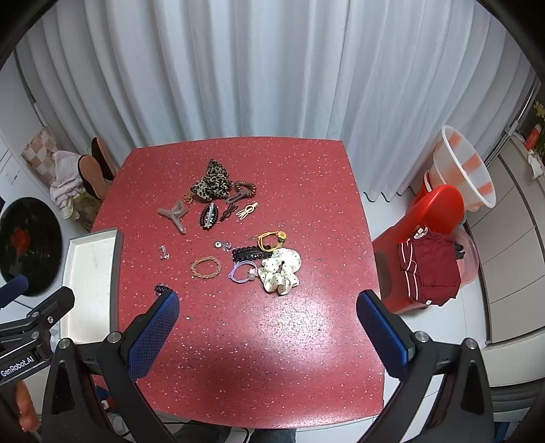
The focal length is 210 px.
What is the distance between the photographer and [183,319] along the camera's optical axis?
1.177 feet

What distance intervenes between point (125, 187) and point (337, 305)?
2.139 ft

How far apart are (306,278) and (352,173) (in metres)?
0.331

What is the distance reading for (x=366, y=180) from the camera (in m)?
1.025

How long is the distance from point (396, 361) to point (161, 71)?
0.952 meters

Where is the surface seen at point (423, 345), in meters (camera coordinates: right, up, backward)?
(0.061, -0.044, -0.056)

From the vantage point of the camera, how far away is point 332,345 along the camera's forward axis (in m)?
0.335

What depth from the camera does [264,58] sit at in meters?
0.509

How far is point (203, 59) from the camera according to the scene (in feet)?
1.660

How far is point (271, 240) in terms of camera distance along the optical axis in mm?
438

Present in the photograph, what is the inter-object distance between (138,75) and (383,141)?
105.1cm

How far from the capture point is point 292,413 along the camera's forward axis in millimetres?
273

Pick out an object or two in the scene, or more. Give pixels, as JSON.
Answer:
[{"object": "plastic basin", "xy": [467, 167]}]

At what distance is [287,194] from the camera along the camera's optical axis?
1.630 feet

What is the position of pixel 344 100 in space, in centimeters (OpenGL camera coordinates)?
(28.5, 48.4, -61.4)

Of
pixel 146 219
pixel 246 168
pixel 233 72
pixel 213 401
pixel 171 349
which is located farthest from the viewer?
pixel 233 72

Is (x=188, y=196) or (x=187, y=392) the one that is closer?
(x=187, y=392)

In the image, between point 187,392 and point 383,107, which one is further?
point 383,107
